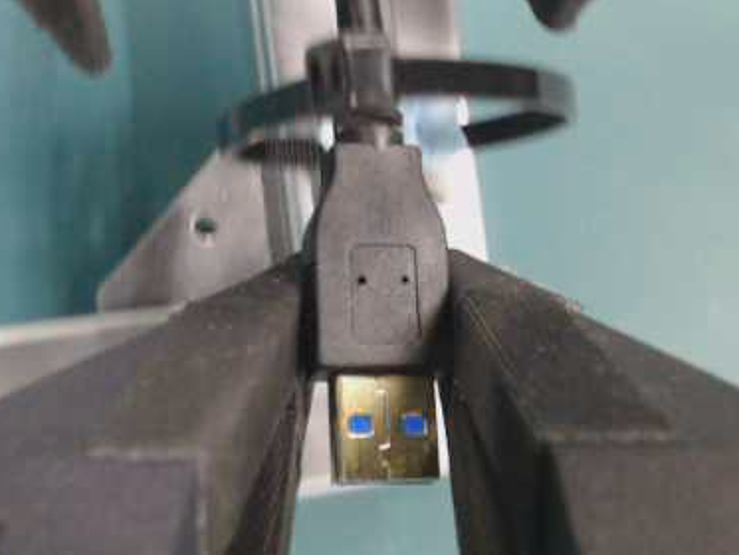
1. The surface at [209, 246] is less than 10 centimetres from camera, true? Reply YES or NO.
NO
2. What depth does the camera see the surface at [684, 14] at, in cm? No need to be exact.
Somewhere near 23 centimetres.
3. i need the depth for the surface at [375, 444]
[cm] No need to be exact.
Approximately 12 centimetres.
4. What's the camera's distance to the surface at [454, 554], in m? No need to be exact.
Approximately 0.22 metres.
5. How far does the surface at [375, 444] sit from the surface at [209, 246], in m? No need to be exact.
~0.08 metres
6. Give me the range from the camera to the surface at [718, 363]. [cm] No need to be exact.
About 12 centimetres from the camera.
